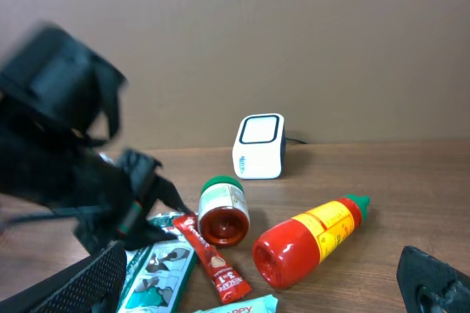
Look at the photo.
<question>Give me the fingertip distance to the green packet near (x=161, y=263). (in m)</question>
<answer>I'd put it at 0.289 m.</answer>
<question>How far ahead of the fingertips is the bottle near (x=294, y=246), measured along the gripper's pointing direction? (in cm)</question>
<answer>14.4 cm from the fingertips.</answer>
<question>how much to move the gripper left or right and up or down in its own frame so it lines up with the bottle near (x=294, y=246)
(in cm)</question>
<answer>Go 3.1 cm right and 12.5 cm down.</answer>
